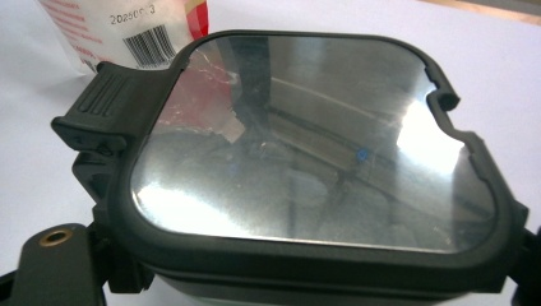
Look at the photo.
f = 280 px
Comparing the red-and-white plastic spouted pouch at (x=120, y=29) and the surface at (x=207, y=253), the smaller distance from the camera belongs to the surface at (x=207, y=253).
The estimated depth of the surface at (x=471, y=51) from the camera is 233 mm.
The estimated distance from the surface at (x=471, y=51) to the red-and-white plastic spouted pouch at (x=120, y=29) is 265 mm.
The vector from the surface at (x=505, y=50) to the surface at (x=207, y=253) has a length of 295 mm.
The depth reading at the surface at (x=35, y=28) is 261 mm.
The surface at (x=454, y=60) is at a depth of 224 mm.
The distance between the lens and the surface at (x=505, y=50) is 233 mm.
